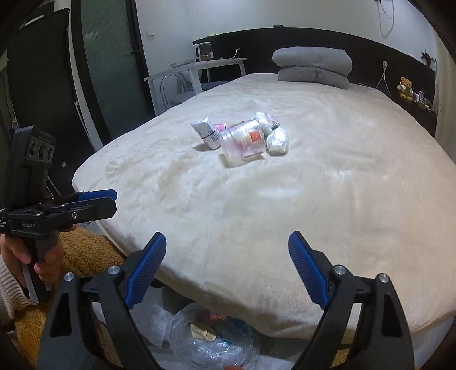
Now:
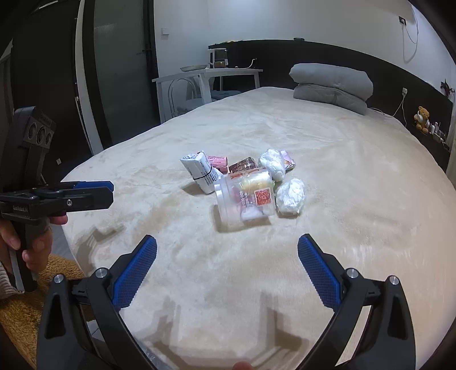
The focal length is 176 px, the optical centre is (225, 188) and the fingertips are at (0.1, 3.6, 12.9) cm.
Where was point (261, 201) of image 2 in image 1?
[254, 139]
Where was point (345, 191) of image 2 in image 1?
[322, 137]
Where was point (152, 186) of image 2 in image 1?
[168, 151]
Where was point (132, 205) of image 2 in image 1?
[154, 164]
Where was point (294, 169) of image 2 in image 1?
[278, 127]
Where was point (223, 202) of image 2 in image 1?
[228, 145]
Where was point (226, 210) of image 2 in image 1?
[230, 152]
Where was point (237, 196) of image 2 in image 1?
[237, 139]
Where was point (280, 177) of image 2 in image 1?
[267, 129]
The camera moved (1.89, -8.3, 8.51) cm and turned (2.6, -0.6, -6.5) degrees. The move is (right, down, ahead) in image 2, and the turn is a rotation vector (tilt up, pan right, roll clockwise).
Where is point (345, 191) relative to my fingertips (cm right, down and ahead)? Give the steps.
Match in image 1: (322, 137)
Lens distortion: too large to triangulate
Estimated depth ≈ 27.5 cm
Right of the camera ≈ 22.6 cm
Down from the camera ≈ 0.4 cm
Offset = (right, down, depth) − fingertips = (22.6, 0.4, 27.5) − (0.1, 3.6, 12.9) = (22.5, -3.2, 14.6) cm
If I closed now, would that point be between the fingertips? no
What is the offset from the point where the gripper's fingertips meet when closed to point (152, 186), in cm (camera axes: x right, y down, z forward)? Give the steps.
Match in image 1: (168, 151)
Lens distortion: too large to triangulate
Estimated depth ≈ 31.2 cm
Right of the camera ≈ -13.8 cm
Down from the camera ≈ -0.4 cm
Offset = (right, down, depth) − fingertips = (-13.8, -0.4, 31.2) − (0.1, 3.6, 12.9) = (-13.9, -4.0, 18.3) cm
If I closed now, would that point be between the fingertips? no
